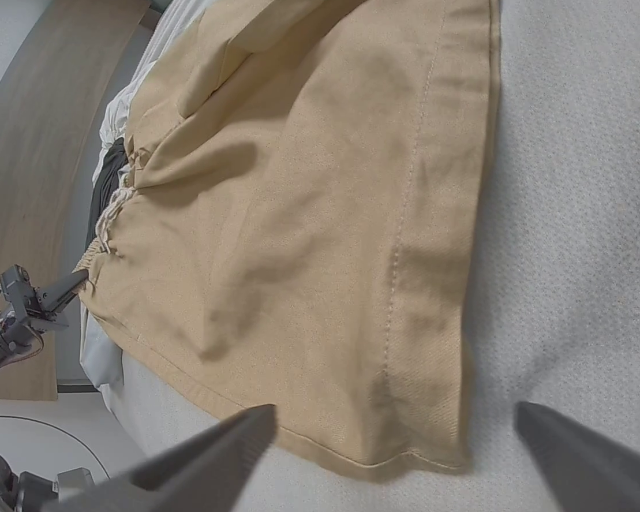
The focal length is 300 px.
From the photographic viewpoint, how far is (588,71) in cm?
5.9

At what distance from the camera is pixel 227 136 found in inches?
7.48

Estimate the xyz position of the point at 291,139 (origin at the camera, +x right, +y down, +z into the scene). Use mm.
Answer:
(-15, -54, 137)

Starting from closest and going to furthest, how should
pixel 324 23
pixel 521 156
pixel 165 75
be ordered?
pixel 521 156 → pixel 324 23 → pixel 165 75

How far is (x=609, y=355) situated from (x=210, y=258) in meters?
0.215

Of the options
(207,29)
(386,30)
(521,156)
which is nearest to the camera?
(521,156)

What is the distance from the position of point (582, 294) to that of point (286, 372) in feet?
0.409

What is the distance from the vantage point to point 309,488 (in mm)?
123

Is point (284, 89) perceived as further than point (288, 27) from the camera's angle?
Yes

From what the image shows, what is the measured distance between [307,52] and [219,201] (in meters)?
0.114

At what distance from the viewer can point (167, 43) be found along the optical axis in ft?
2.012

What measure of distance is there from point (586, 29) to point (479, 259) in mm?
90

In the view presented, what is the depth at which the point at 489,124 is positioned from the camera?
8.1 centimetres

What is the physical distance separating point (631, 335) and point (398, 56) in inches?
4.84

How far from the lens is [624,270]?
5.1cm

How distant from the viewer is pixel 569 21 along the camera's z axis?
0.062 metres

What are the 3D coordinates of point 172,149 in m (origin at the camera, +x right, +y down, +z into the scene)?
(-0.121, -0.083, 0.229)

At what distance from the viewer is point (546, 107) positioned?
0.069m

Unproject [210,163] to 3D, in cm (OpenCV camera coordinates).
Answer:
(-7.9, -6.4, 20.8)

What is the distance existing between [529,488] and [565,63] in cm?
13.5

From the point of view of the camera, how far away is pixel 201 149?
0.208 m

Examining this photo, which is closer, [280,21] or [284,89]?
[280,21]

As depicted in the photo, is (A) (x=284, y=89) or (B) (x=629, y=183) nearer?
(B) (x=629, y=183)
